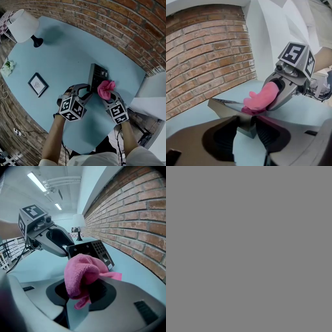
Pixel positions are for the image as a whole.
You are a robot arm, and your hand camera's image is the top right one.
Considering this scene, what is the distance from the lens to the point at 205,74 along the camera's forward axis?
31.9 cm

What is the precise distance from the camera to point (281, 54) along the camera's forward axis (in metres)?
0.158

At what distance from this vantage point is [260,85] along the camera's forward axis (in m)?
0.423

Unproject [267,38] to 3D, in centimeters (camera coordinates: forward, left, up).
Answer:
(33.1, -12.6, 28.5)

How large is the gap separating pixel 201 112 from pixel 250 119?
0.328 meters

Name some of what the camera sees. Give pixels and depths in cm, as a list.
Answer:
- cloth (262, 98): 13.7 cm

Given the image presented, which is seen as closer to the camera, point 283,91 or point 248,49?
point 283,91

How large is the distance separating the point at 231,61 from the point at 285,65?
0.355 metres

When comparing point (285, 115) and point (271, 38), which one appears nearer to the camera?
point (285, 115)

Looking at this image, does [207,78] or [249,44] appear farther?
[249,44]

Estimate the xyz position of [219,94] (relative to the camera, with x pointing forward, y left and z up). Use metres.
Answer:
(0.388, 0.213, -0.085)

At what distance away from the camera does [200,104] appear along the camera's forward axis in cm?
30.8

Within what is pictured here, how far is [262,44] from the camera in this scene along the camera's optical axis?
385 mm

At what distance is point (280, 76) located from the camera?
0.168 metres

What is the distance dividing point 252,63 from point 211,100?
46.0cm

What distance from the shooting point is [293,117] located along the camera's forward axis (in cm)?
18.3

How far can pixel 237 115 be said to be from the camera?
99 millimetres

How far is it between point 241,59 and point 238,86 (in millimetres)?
214
